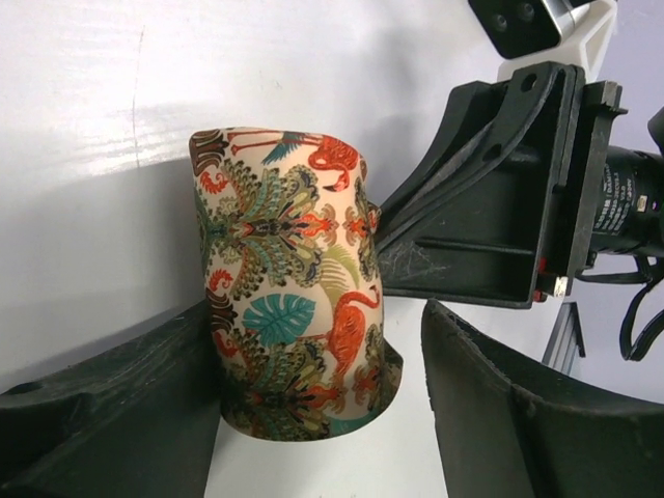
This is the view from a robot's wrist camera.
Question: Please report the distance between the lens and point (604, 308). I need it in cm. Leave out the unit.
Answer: 66.7

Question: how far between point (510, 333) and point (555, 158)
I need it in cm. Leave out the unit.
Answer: 27.5

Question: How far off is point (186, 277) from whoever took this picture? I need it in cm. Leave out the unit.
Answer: 14.0

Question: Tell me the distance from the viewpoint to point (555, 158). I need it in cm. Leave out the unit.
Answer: 17.3

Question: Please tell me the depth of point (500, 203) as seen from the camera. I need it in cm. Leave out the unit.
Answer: 17.9

